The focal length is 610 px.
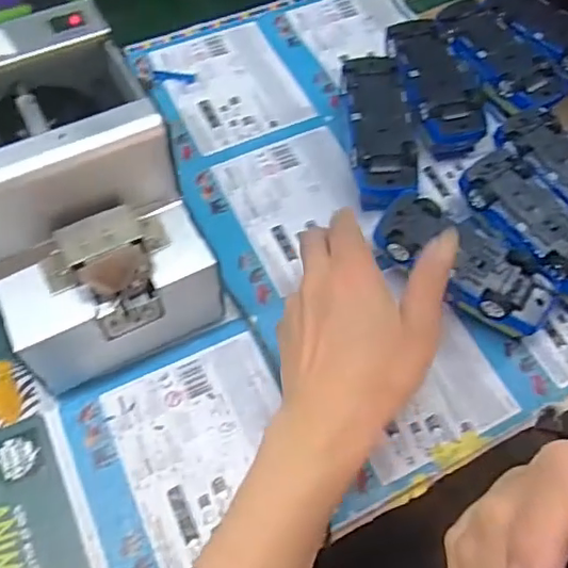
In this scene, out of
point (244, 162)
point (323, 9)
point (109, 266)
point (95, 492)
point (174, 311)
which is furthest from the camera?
point (323, 9)

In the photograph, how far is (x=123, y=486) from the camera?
38.4 cm

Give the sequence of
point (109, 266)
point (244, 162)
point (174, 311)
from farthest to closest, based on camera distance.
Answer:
point (244, 162) → point (174, 311) → point (109, 266)

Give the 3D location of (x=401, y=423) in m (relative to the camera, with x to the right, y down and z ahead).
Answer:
(0.078, 0.092, 0.407)

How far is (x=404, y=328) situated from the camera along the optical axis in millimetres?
333

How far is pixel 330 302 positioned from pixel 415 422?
0.406ft

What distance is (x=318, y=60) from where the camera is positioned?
1.873 ft

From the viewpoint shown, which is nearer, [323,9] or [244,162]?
[244,162]

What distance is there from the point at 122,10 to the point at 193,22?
6.8 centimetres

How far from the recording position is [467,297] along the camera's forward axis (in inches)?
16.48

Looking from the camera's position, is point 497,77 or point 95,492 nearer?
point 95,492

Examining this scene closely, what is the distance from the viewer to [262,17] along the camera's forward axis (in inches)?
23.20

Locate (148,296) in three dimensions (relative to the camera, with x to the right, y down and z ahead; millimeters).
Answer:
(-81, 7, 367)

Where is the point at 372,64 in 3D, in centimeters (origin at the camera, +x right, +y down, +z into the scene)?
(7.4, -18.4, 50.4)

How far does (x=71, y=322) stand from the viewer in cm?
35.0

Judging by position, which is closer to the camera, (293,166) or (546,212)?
(546,212)

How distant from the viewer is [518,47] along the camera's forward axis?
52.8 cm

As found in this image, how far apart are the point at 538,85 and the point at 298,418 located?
1.246 feet

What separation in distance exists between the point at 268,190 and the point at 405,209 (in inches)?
4.65

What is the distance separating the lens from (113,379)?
16.40 inches

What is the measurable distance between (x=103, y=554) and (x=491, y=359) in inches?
11.09

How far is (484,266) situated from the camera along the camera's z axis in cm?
42.1

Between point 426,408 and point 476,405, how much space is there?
0.036 m
